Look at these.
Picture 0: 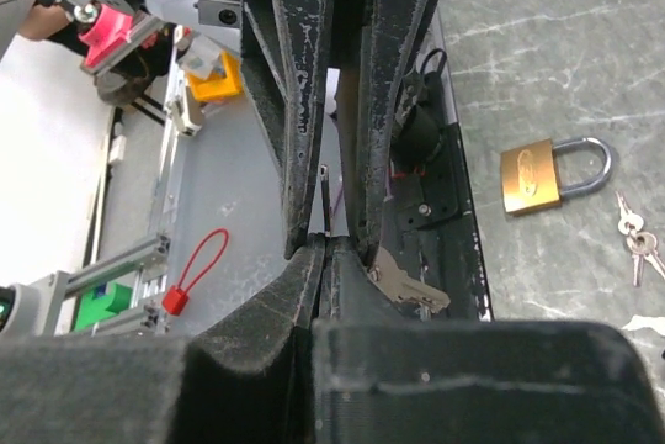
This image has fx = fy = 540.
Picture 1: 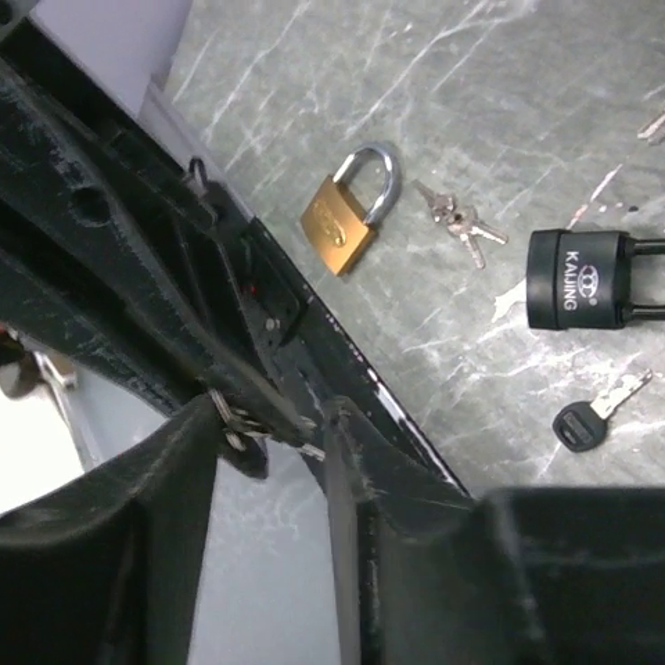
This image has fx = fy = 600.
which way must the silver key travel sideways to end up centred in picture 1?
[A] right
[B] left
B
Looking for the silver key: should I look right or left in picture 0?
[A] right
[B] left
A
